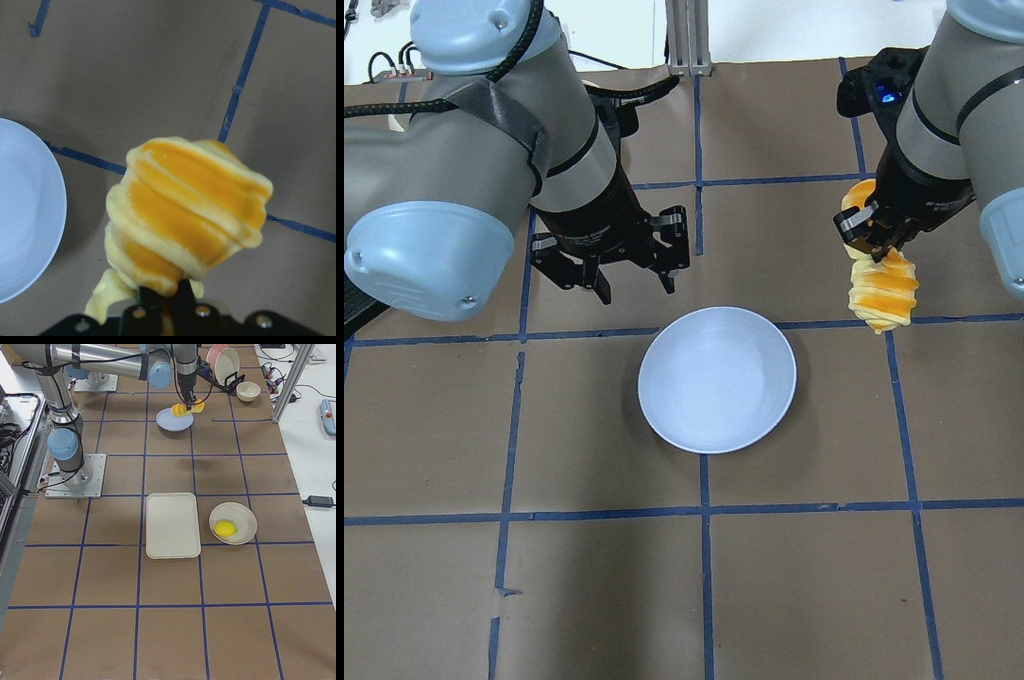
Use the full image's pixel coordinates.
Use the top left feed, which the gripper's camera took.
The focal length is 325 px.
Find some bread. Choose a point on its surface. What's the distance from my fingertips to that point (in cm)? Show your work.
Where the fingertips would meet: at (161, 285), depth ~ 16.0 cm
Bread: at (188, 210), depth ~ 15.8 cm
Forward = object depth - fingertip depth = 15.8 - 16.0 = -0.2 cm
Right of the fingertips ~ 1.3 cm
Down from the fingertips ~ -3.7 cm
Total distance = sqrt(forward**2 + right**2 + down**2) = sqrt((-0.2)**2 + 1.3**2 + (-3.7)**2) = 3.9 cm
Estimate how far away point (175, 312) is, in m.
0.12
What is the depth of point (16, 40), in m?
0.37
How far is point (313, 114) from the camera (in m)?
0.38
